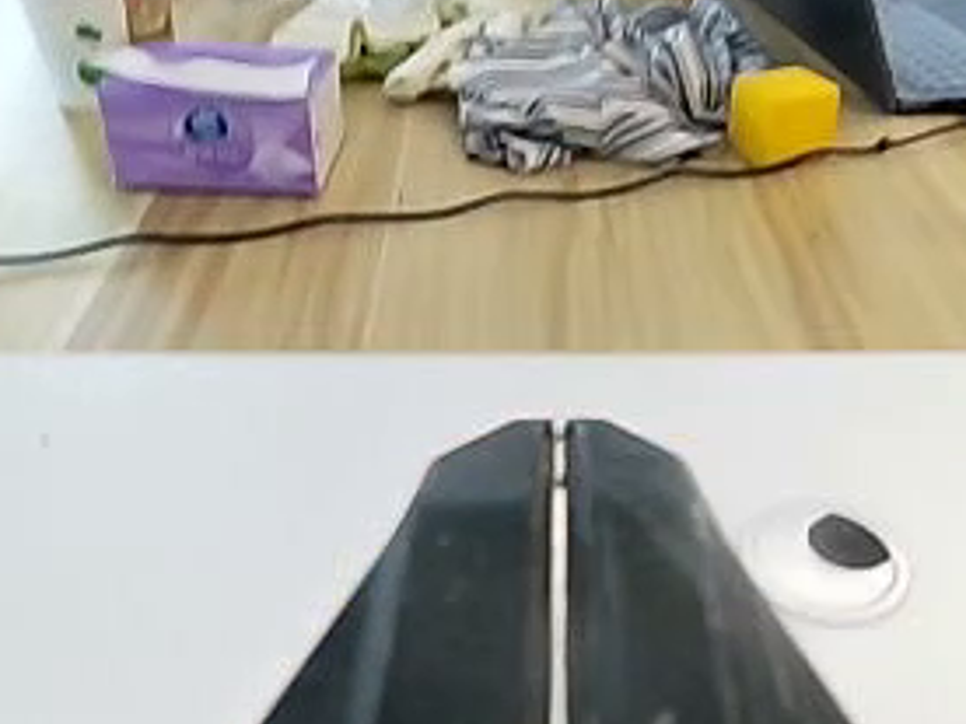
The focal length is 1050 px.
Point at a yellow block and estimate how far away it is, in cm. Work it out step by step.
Pixel: (785, 110)
Opposite edges: (729, 117), (838, 117)
Size in the image = 838 - 729 = 109 px
True size ≈ 6.7 cm
Distance = focal length · true size / size in the image = 1050 · 6.7 / 109 = 64.5 cm
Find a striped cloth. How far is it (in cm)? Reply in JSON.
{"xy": [614, 82], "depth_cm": 66.2}
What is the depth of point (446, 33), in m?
0.739
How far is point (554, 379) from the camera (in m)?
0.444
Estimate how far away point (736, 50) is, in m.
0.740
